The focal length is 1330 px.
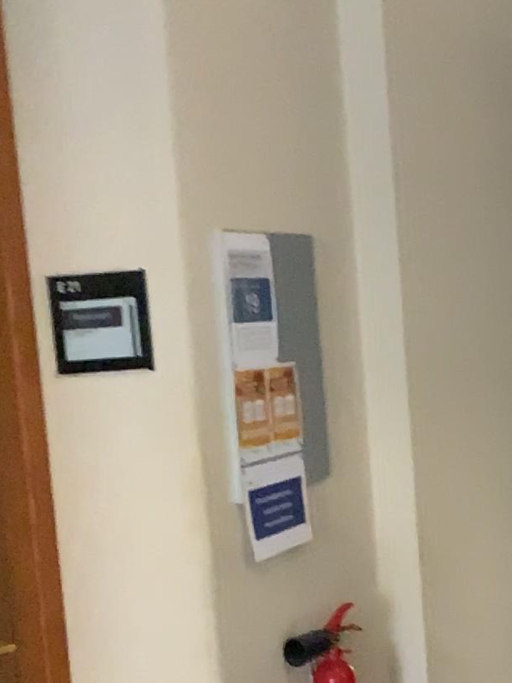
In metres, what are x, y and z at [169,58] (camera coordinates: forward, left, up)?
(2.80, 0.17, 0.58)

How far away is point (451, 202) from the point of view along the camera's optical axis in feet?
13.0

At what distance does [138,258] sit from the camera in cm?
282

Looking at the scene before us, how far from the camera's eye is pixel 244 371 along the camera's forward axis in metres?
3.02

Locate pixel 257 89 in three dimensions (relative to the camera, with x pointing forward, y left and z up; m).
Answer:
(3.18, -0.01, 0.59)

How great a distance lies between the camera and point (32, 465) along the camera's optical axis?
112 inches

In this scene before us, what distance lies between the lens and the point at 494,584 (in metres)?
4.07

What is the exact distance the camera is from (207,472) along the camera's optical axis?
9.38ft

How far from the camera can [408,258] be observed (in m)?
3.66

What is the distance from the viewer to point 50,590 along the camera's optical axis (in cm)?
287

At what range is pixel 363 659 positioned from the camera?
350 cm
